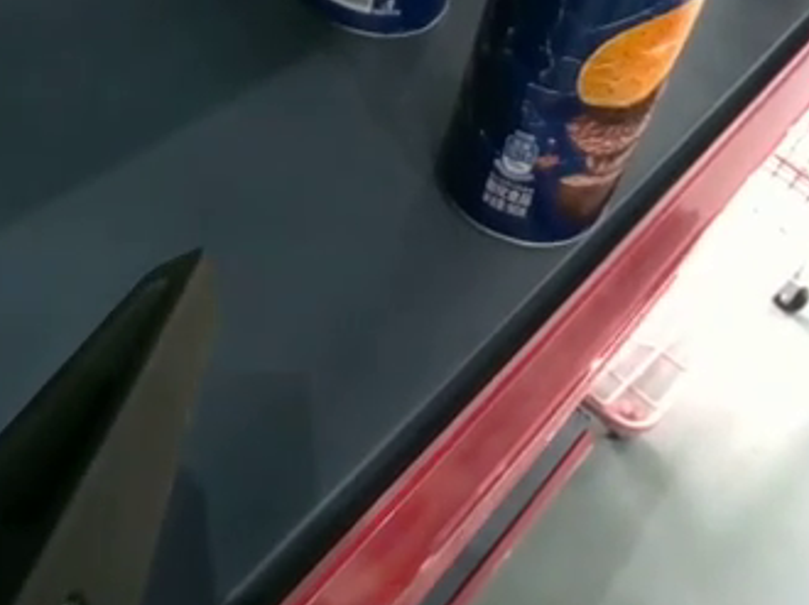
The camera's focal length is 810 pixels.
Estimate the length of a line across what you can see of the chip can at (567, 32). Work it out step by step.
Physical size ≈ 5.6 cm
Edges: (489, 6), (670, 67)
Size in the image = √((670 − 489)² + (67 − 6)²) = 191 px
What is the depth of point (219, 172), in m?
0.27
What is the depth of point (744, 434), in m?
1.38
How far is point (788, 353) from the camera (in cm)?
151.1
